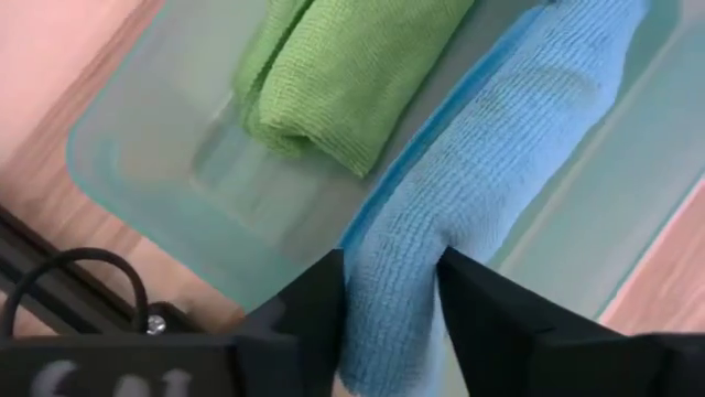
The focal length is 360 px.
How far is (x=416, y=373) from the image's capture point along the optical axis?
0.10m

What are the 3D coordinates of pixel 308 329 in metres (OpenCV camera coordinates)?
(-0.008, 0.022, 0.063)

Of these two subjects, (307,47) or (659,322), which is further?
(659,322)

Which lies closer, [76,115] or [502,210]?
[502,210]

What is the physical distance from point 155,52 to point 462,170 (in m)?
0.16

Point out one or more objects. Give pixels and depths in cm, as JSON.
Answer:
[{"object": "shallow translucent teal-green plastic basket", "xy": [154, 165], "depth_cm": 17.8}]

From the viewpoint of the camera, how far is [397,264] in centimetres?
9.7

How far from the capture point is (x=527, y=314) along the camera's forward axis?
6.4 centimetres

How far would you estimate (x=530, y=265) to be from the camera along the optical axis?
0.613ft

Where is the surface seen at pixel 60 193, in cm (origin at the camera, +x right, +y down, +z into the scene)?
(-14.7, -0.5, 17.5)

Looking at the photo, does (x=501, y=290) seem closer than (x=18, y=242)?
Yes

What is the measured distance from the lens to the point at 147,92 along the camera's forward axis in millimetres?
177

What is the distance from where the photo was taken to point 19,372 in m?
0.04

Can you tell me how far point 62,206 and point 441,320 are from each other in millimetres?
187

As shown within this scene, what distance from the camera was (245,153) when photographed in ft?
0.59

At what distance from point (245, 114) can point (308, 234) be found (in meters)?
0.07

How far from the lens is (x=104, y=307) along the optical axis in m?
0.17

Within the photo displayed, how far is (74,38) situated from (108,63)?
2.0 centimetres
